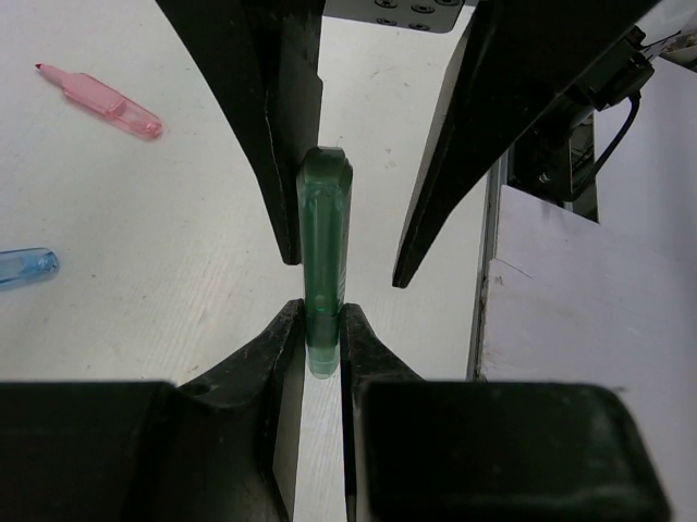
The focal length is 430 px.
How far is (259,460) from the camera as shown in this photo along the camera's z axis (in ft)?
0.215

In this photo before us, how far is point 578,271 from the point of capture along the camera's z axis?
41.8 cm

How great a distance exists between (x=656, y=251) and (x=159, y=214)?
50.2 cm

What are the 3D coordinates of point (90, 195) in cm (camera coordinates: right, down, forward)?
(-19.3, -5.4, 32.8)

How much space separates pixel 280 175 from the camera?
4.33 inches

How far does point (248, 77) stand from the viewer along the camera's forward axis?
0.087 meters

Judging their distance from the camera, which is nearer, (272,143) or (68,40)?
(272,143)

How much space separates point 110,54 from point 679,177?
0.651 m

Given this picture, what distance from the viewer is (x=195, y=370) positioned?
0.296m

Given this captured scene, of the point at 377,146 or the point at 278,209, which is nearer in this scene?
the point at 278,209

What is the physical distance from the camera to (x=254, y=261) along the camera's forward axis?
1.112ft

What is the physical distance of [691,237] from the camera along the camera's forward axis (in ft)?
1.586

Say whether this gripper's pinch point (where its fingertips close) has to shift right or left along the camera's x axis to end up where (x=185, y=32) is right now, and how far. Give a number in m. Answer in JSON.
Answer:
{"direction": "left", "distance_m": 0.024}

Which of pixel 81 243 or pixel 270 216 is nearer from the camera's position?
pixel 270 216

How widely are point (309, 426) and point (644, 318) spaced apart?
1.138 ft

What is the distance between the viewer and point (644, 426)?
0.365 meters

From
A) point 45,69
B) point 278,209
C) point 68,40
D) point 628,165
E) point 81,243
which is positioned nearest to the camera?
point 278,209

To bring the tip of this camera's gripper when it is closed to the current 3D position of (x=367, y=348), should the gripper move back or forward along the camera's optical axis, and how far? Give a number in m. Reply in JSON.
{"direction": "back", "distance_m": 0.049}

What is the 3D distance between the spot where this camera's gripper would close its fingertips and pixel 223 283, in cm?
19.5

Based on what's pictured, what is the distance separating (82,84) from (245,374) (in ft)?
1.240

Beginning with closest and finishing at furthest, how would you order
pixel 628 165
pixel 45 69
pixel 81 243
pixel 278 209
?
pixel 278 209, pixel 81 243, pixel 45 69, pixel 628 165

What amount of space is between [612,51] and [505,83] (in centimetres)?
38.0

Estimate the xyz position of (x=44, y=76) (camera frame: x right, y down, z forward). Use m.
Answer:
(-0.253, -0.161, 0.361)

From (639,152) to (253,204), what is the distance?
0.484 meters

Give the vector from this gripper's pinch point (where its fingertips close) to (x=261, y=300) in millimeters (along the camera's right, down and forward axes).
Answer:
(-55, 11, 178)

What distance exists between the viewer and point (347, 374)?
0.087 meters

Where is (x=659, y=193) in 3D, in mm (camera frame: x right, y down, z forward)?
(379, -86, 503)
